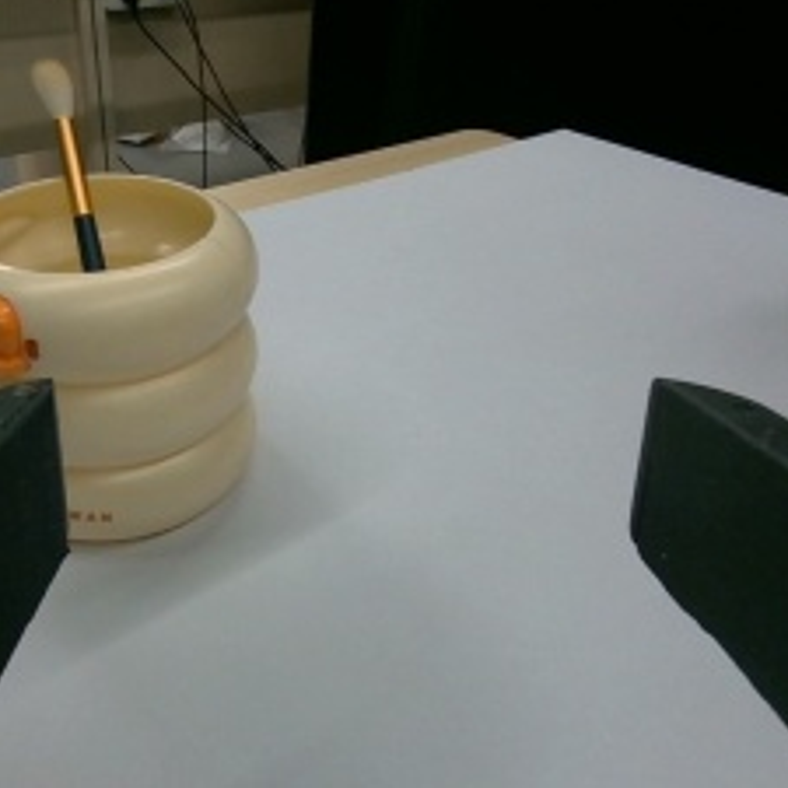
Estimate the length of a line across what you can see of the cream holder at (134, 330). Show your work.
True span ≈ 12.8 cm
Edge pixels: (92, 176), (92, 541)
Apparent span = 541 − 176 = 365 px
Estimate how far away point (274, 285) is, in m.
0.42
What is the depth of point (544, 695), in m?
0.21
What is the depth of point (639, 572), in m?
0.25
